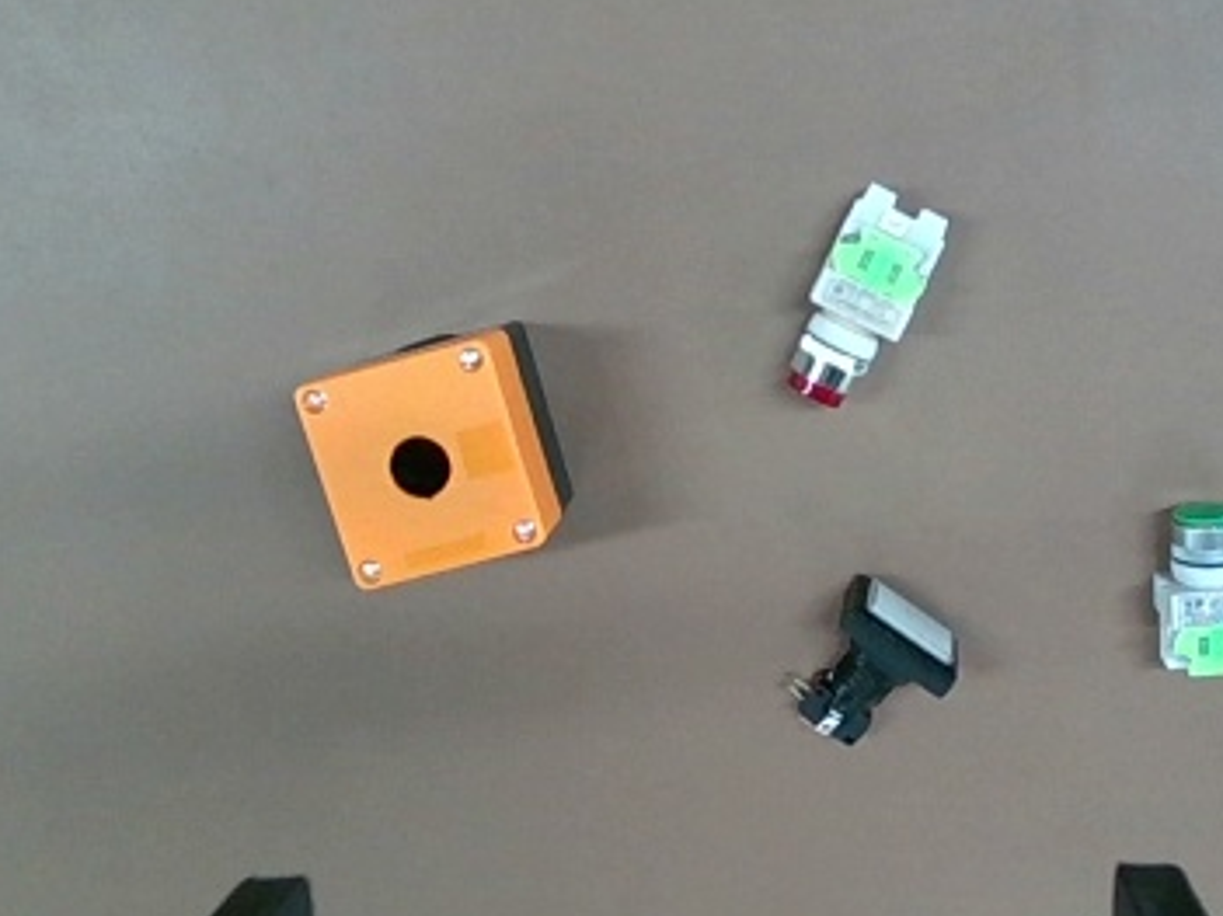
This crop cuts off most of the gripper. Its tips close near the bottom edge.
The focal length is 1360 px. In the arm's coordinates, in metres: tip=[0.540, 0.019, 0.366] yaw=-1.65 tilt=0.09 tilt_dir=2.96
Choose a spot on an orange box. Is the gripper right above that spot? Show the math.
Orange box: pixel (437, 454)
Going straight down, the gripper lands at: (790, 389)
Error right in the image ~ -0.127 m
Error up in the image ~ -0.015 m
Image right, in the arm's axes = (cos(yaw), sin(yaw)) = (cos(-1.65), sin(-1.65)) = (-0.079, -0.997)
Image up, in the arm's axes = (-sin(yaw), cos(yaw)) = (0.997, -0.079)
Move = error right * image right + error up * image up = -0.127 * (-0.079, -0.997) + (-0.015) * (0.997, -0.079) = (-0.005, 0.128) m
Target = tip + move = (0.540, 0.019) + (-0.005, 0.128) = (0.535, 0.147) m
Distance to move = sqrt((-0.005)**2 + 0.128**2) = 0.128 m
Lined up (within 0.02 m)? 0.128 >= 0.02, so no
